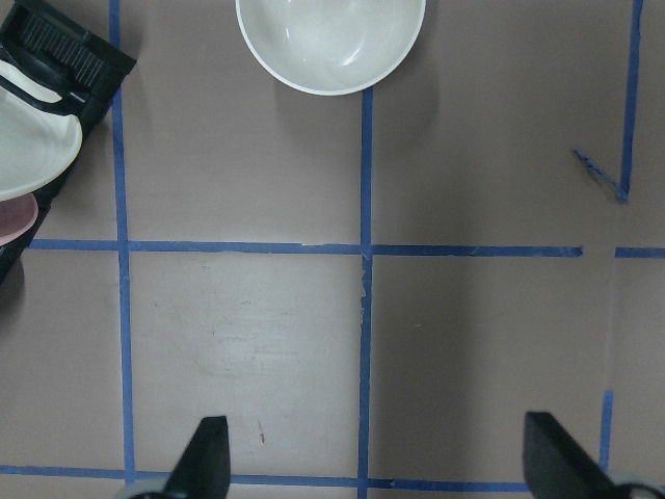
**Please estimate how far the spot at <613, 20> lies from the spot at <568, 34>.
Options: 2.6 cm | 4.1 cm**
4.1 cm

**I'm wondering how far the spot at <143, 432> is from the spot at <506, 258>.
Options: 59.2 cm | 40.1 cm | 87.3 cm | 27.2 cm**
40.1 cm

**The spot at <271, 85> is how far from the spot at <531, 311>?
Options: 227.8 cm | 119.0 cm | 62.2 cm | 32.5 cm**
32.5 cm

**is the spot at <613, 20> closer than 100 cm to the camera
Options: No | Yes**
Yes

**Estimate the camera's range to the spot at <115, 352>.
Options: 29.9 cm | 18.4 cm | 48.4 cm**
48.4 cm

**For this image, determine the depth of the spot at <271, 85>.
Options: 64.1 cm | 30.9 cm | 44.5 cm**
44.5 cm

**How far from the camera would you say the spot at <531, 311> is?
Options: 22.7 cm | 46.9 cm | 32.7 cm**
46.9 cm

